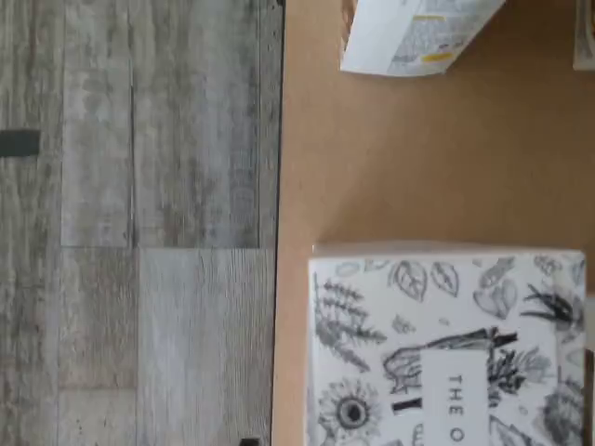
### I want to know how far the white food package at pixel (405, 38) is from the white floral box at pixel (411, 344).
about 17cm

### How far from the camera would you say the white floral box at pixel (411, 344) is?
about 13cm

